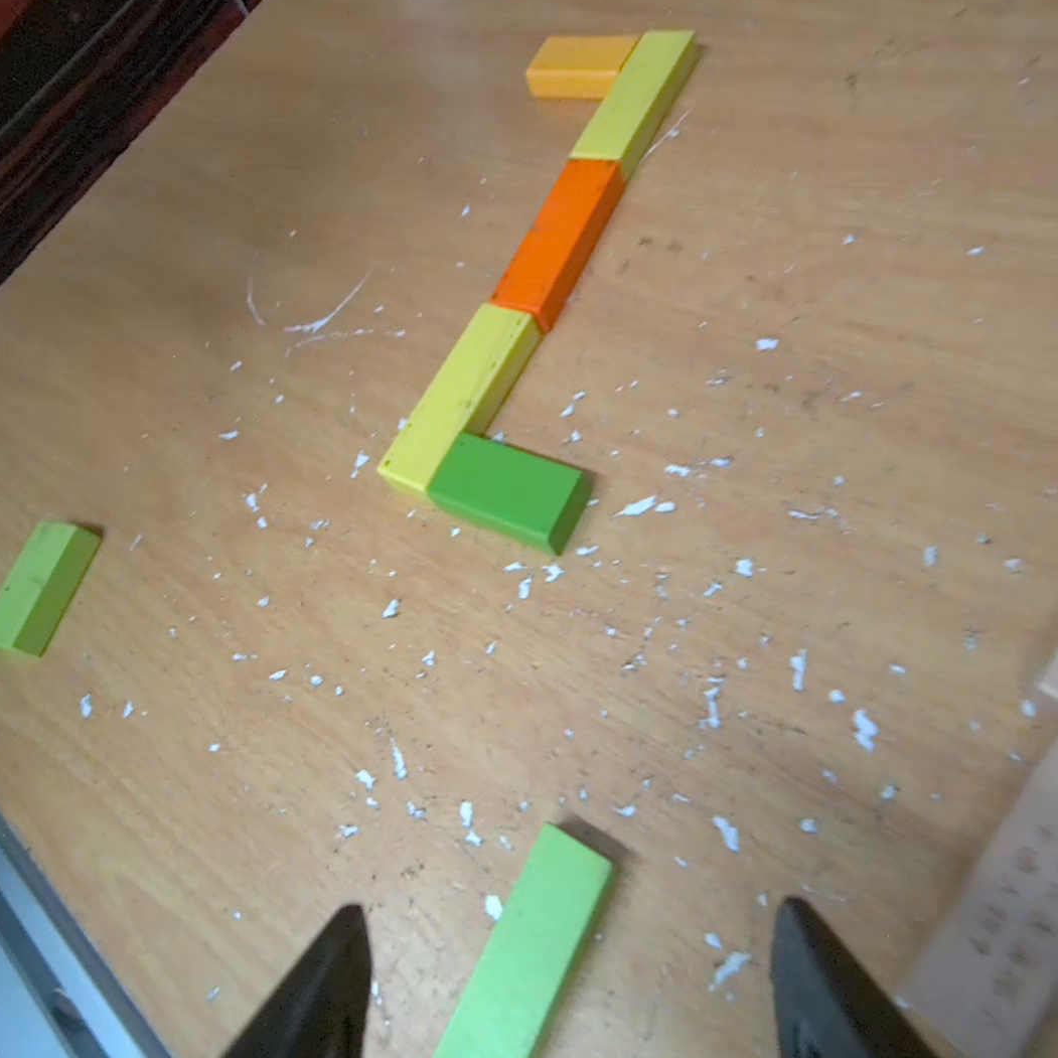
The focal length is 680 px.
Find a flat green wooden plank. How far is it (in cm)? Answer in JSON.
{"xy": [518, 985], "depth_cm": 19.2}
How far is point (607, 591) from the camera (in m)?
0.247
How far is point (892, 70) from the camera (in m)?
0.312
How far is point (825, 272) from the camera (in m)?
0.276
